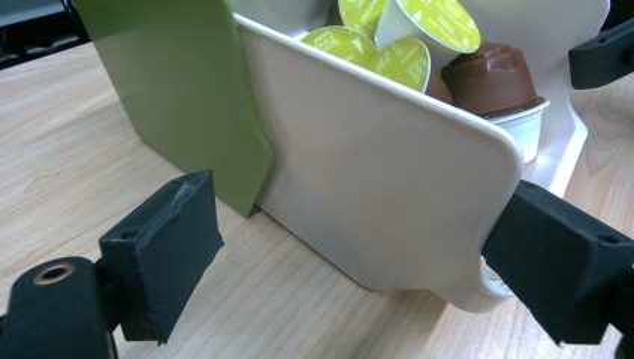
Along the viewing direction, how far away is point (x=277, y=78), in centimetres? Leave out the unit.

10.0

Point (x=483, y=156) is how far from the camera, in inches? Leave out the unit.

2.8

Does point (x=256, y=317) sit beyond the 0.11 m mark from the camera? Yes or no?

yes

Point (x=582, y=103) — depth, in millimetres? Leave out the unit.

285

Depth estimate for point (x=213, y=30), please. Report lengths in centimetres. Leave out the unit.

11.2

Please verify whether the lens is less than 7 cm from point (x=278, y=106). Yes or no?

no

